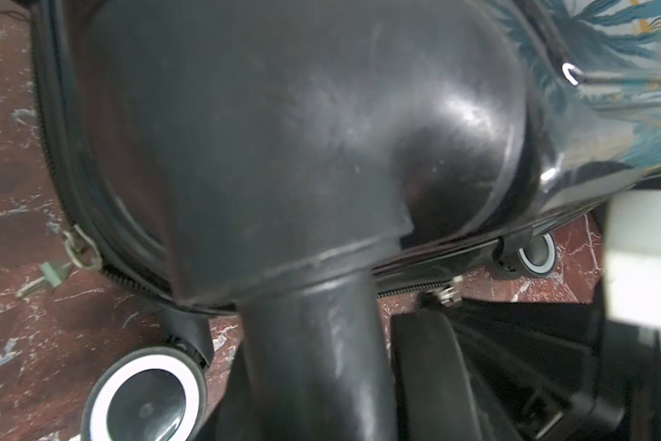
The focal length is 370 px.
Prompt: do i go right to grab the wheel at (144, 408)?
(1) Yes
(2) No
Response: 2

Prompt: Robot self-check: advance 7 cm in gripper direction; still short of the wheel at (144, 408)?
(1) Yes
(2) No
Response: 2

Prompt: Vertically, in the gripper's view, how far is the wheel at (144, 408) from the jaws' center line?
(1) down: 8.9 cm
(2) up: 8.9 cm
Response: 1

